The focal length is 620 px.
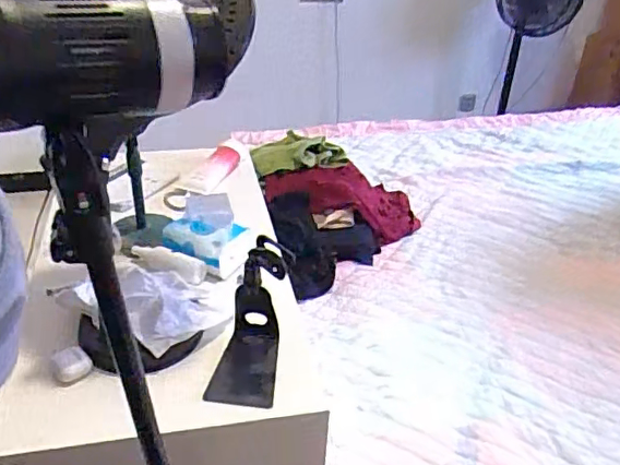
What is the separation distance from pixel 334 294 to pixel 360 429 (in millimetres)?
363

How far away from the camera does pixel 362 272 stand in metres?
1.421

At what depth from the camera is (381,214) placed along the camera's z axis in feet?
5.052

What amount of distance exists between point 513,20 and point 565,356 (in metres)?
1.900

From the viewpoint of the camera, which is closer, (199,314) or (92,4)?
(92,4)

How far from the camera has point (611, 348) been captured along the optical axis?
1277 millimetres

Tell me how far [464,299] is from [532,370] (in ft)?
0.771

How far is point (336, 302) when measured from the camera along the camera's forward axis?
133.3cm

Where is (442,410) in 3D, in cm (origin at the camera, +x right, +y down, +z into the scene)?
(23.6, 31.7, 109.4)

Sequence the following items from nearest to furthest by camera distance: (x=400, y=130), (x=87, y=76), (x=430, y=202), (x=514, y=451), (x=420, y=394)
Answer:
(x=87, y=76), (x=514, y=451), (x=420, y=394), (x=430, y=202), (x=400, y=130)

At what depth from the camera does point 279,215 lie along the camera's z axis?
57.39 inches

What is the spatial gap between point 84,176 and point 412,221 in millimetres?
1291

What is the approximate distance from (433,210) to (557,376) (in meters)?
0.633

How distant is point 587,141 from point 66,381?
1.835 m

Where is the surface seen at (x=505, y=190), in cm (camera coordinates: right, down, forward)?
(56.7, -12.2, 178.1)

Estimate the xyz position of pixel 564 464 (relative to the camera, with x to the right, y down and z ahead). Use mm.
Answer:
(417, 379, 1005)

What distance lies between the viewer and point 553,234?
65.16 inches

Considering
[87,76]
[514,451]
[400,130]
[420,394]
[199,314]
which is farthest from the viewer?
[400,130]

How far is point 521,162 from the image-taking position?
6.262 ft

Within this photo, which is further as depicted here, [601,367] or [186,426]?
[601,367]

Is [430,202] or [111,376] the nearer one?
[111,376]

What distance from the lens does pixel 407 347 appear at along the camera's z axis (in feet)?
4.065

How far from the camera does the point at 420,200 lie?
68.80 inches
